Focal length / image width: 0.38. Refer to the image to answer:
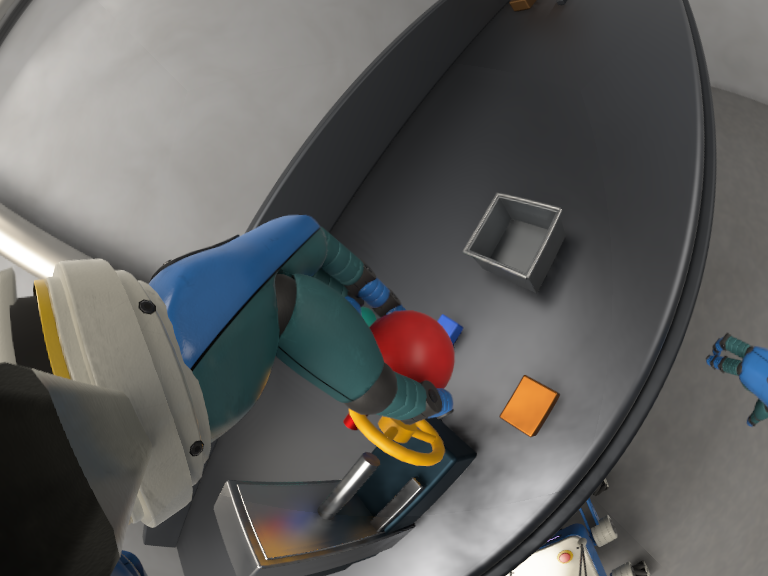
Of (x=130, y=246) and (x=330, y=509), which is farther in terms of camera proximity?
(x=130, y=246)

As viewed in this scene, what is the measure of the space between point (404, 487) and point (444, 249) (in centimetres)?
38.1

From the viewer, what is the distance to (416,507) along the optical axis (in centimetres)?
28.6

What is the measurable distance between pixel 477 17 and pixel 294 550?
1468mm

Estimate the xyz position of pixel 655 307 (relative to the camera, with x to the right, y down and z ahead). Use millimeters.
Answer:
(326, 23, 241)

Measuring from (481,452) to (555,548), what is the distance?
0.63 m

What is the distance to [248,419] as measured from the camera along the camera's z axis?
0.72 meters

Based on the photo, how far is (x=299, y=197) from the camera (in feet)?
2.30

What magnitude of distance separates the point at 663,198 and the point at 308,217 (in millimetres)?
459

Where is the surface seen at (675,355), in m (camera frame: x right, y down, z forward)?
(0.369, 0.086, 0.229)

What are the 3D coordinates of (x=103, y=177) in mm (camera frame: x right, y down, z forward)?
(-1114, -439, 709)

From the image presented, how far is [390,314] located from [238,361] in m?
0.10

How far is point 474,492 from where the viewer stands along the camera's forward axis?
0.989 ft

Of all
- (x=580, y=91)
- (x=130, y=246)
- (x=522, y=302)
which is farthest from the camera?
(x=130, y=246)

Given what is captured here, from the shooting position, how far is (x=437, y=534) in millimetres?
299

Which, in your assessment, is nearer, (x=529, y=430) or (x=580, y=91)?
(x=529, y=430)

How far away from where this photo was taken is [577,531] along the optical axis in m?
0.48

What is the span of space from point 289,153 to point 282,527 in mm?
1296

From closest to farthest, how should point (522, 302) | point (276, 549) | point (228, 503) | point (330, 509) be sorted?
1. point (276, 549)
2. point (228, 503)
3. point (330, 509)
4. point (522, 302)

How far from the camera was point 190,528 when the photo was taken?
0.78 m

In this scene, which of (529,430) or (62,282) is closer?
(62,282)

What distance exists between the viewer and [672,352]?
0.759 ft

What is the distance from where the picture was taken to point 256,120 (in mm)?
1005
